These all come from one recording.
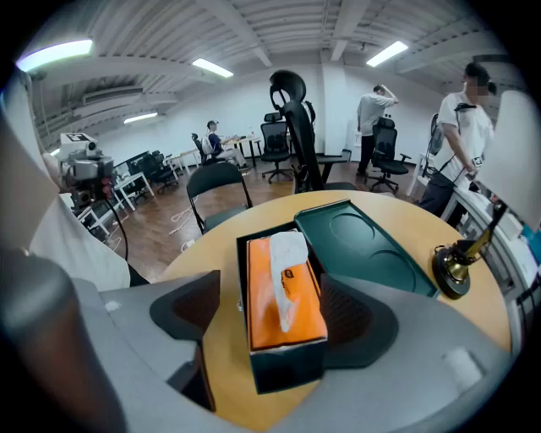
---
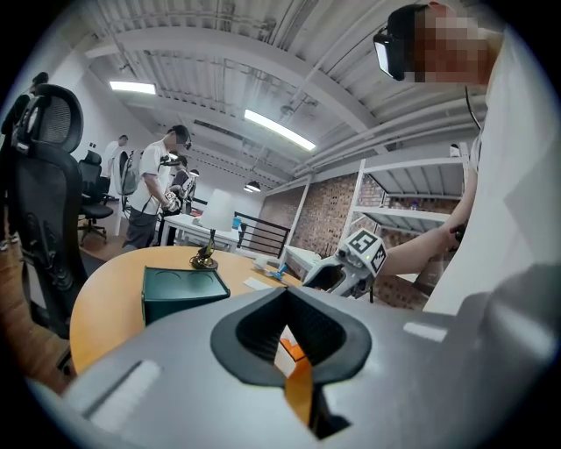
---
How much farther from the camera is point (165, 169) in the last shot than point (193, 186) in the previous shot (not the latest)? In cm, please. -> 19.3cm.
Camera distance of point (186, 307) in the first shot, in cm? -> 4.4cm.
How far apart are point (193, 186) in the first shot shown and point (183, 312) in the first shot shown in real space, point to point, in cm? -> 94.8cm.
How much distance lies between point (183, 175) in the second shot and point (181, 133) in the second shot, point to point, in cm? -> 77.9cm.
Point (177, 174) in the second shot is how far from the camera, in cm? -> 149.2cm.
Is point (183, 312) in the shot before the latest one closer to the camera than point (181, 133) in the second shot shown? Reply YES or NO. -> YES.
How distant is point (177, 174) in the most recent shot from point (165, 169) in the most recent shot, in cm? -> 59.6cm.
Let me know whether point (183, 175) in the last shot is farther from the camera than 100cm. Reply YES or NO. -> YES.
